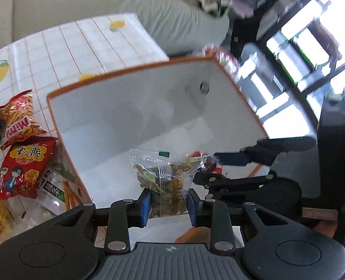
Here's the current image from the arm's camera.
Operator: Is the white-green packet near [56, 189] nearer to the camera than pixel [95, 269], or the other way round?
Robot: pixel [95, 269]
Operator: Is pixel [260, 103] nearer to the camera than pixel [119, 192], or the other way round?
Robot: pixel [119, 192]
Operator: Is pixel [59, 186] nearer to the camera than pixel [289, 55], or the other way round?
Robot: pixel [59, 186]
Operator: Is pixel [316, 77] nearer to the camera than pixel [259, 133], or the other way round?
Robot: pixel [259, 133]
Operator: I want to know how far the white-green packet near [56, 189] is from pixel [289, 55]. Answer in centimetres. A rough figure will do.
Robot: 221
